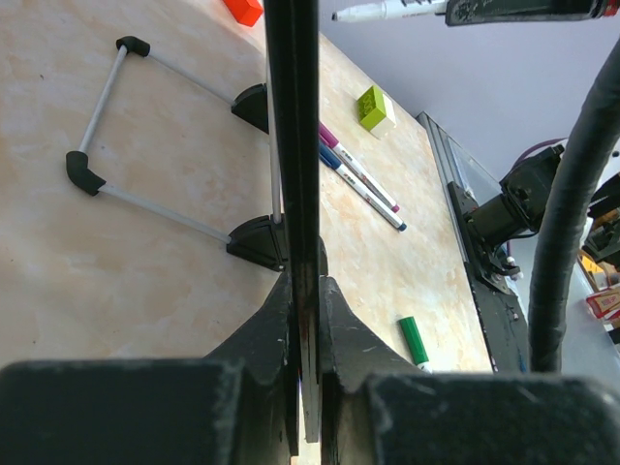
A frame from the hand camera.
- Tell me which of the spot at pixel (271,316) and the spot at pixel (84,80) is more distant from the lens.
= spot at pixel (84,80)
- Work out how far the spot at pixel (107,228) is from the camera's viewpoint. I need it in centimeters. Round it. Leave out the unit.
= 22
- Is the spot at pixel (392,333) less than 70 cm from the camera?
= yes
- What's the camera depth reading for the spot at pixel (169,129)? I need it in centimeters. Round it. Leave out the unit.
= 29
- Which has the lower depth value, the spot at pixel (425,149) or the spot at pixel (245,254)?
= spot at pixel (245,254)
